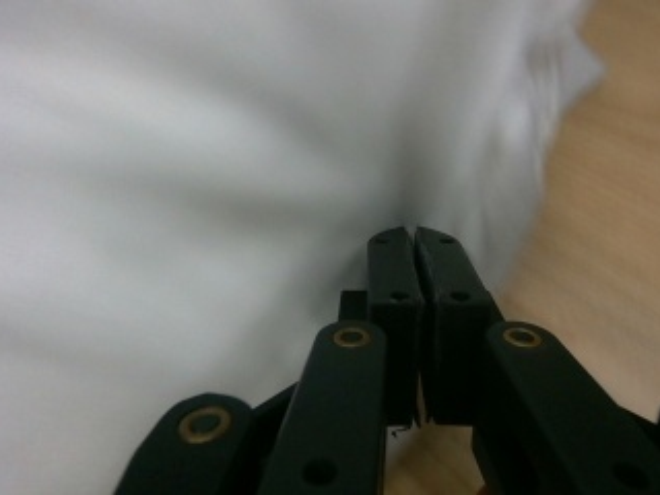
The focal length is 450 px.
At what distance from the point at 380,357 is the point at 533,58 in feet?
0.447

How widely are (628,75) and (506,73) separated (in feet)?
0.183

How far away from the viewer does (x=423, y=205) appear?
12.6 centimetres

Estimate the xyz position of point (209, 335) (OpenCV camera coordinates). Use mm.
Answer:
(-30, 22, 116)

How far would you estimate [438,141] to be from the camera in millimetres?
136

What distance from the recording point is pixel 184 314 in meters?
0.119

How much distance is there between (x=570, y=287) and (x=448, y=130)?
0.060 m

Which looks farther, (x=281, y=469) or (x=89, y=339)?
(x=89, y=339)

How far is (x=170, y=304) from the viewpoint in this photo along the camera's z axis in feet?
0.395

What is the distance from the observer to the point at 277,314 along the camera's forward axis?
12.1 cm

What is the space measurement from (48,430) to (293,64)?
13.7 cm

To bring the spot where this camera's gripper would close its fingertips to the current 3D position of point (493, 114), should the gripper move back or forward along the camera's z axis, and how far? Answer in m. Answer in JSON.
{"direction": "forward", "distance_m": 0.026}

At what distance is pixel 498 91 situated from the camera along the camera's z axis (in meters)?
0.141

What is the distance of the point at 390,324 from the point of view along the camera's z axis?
78 mm

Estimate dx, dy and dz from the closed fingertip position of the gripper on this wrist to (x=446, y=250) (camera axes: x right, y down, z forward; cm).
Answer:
(0.7, -0.6, -1.7)

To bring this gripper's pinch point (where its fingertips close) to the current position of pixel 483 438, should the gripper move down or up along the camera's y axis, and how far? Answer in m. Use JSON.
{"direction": "down", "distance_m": 0.025}

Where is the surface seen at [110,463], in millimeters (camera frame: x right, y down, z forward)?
(-55, 55, 118)

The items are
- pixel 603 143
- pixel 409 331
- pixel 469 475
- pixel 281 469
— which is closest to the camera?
pixel 281 469

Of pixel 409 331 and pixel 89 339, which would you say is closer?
pixel 409 331

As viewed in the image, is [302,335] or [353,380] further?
[302,335]

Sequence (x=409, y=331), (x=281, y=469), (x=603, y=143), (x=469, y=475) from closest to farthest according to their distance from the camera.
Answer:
(x=281, y=469)
(x=409, y=331)
(x=469, y=475)
(x=603, y=143)

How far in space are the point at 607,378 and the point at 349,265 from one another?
0.254 feet

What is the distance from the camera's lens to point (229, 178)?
14.1cm

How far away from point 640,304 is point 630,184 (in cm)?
4.2

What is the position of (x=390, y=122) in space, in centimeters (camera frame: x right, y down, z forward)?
(2.0, -4.1, 14.5)

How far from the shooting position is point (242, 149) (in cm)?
14.6

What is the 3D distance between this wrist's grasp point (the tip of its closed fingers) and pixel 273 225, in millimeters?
42
